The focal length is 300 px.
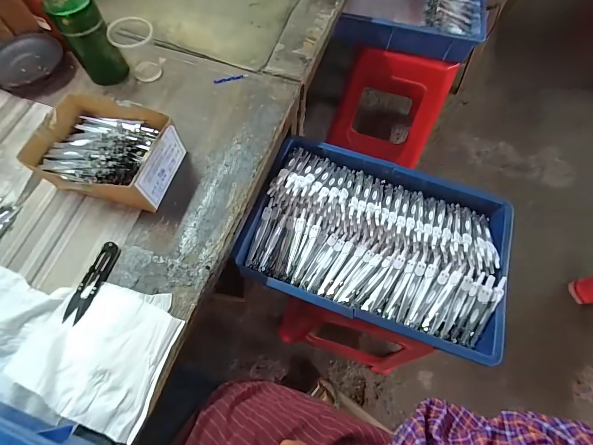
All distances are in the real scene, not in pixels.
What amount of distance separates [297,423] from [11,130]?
0.591 meters

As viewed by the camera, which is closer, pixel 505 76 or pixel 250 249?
pixel 250 249

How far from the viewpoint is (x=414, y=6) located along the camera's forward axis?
2.706 feet

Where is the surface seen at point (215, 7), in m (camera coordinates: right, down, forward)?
(-0.156, -0.416, 0.586)

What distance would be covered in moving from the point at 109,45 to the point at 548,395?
1.347 meters

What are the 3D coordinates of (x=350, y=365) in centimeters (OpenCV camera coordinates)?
(15.6, 41.6, 88.3)

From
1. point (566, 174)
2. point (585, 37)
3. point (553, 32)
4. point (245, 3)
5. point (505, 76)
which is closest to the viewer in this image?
point (245, 3)

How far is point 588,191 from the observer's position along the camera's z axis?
3.837 feet

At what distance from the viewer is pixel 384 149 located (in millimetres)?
1006

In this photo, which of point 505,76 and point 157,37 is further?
point 505,76

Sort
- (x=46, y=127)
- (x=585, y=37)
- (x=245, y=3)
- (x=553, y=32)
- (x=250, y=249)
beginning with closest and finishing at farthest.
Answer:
(x=46, y=127)
(x=250, y=249)
(x=245, y=3)
(x=585, y=37)
(x=553, y=32)

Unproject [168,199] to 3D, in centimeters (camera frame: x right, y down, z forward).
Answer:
(-17.9, -3.2, 42.4)

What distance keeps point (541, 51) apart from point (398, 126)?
97.6cm

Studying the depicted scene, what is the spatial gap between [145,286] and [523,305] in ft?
4.494

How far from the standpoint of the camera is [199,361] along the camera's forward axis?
84.7 cm

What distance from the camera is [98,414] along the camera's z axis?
310 millimetres

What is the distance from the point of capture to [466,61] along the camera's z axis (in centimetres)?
118.0

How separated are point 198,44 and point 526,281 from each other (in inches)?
54.04

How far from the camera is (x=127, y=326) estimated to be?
1.139ft

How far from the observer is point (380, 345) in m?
0.838

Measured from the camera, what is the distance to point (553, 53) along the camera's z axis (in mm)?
1442

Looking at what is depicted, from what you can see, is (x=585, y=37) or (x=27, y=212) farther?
(x=585, y=37)

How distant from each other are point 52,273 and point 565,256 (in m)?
1.464
